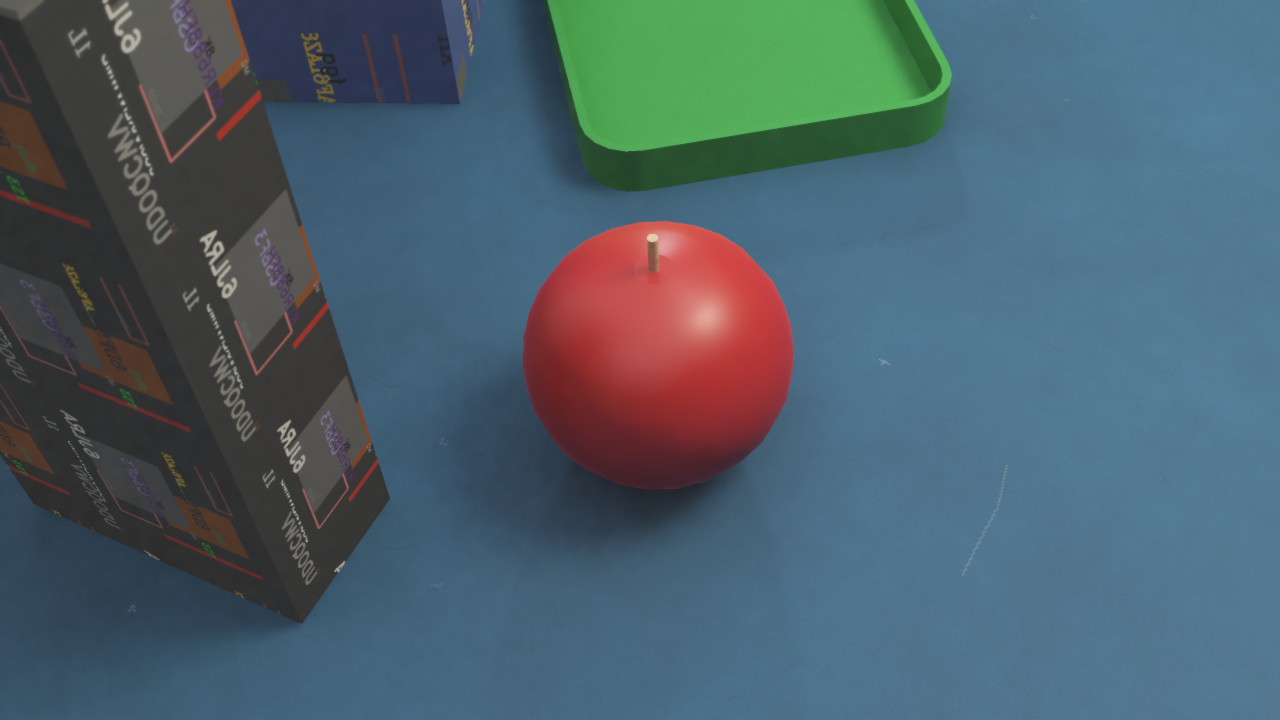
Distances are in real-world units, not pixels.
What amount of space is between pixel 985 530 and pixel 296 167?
0.779 ft

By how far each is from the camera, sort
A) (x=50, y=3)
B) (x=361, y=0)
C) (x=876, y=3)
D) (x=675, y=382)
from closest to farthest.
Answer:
1. (x=50, y=3)
2. (x=675, y=382)
3. (x=361, y=0)
4. (x=876, y=3)

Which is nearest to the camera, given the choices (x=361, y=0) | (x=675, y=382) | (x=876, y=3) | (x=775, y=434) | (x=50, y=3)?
(x=50, y=3)

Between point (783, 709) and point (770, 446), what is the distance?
7.3 centimetres

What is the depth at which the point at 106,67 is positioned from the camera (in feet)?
0.69

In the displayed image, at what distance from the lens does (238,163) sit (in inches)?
9.81

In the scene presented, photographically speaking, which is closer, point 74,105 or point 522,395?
point 74,105

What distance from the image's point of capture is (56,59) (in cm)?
20.2

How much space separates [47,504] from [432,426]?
0.322 ft

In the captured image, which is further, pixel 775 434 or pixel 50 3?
pixel 775 434

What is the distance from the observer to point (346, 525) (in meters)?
0.33

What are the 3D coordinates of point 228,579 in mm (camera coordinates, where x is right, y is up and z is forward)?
(-98, -52, 327)

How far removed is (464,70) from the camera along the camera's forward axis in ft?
1.48

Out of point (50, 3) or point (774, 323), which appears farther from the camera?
point (774, 323)

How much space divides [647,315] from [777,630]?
8.1 cm

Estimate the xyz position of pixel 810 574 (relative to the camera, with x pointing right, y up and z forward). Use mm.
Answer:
(41, -52, 331)

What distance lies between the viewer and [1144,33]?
0.46m

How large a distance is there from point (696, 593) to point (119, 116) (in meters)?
0.17

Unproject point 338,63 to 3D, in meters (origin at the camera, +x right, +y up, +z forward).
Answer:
(-0.096, 0.094, 0.438)

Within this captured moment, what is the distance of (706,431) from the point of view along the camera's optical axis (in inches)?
12.27

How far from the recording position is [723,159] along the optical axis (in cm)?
41.5

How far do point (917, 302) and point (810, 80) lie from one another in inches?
3.82

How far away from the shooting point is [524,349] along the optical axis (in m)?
0.33
